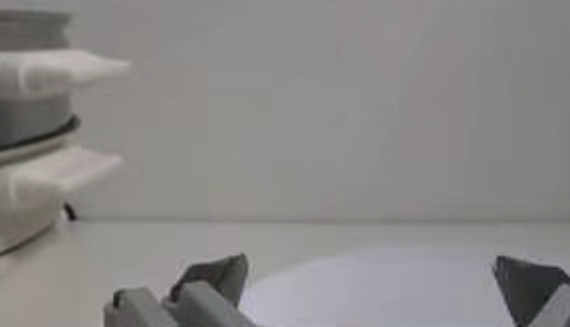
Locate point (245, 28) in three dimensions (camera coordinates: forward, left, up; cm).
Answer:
(67.9, 4.1, 14.2)

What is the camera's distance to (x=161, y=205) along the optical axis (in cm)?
73.1

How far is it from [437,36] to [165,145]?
31.3cm

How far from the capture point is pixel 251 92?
2.276 feet

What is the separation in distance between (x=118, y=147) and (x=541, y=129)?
0.46 m

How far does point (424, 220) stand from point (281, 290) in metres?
0.28

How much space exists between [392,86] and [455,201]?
0.14 metres

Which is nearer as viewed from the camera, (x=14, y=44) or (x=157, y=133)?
(x=14, y=44)

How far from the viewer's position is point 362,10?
663 mm

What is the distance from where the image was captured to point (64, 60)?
0.36 meters

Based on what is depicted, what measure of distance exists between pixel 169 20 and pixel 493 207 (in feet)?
1.31

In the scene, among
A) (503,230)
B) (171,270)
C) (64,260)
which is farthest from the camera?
(503,230)

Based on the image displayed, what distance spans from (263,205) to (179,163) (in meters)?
0.10

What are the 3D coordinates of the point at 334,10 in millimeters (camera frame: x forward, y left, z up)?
(665, -52, 159)

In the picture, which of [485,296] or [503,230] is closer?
[485,296]

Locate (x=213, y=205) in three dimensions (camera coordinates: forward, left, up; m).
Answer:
(0.726, 0.076, -0.044)

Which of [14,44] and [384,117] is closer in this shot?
[14,44]

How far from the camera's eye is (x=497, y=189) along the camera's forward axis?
69.5 cm

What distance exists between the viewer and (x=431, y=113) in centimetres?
68.2

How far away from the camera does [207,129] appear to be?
708 millimetres

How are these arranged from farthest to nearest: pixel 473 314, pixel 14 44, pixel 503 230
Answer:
pixel 503 230 > pixel 473 314 > pixel 14 44

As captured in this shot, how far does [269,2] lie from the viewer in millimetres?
671

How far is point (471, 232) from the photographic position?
675 millimetres
